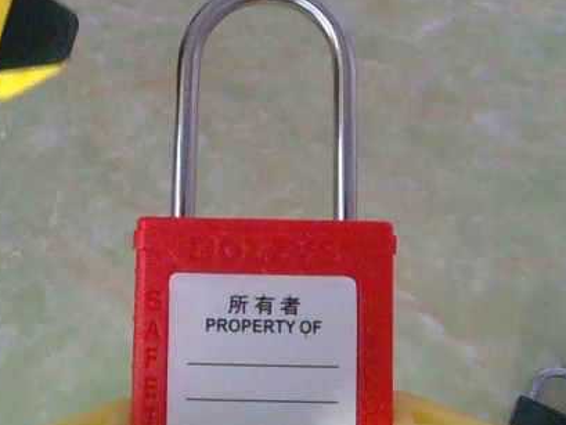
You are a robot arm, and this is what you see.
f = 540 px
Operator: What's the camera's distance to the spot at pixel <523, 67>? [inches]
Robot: The distance between the lens and the spot at pixel <523, 67> is 15.2 in.
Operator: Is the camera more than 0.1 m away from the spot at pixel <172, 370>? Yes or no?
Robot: No.
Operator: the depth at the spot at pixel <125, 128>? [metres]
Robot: From the viewpoint of this photo, the spot at pixel <125, 128> is 0.408 m away.
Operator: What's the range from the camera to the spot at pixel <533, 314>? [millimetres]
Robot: Measured from the camera, the spot at pixel <533, 314> is 295 mm away.
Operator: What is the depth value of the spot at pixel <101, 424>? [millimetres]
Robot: The spot at pixel <101, 424> has a depth from the camera of 79 mm.
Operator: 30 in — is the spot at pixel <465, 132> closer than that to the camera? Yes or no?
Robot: Yes.
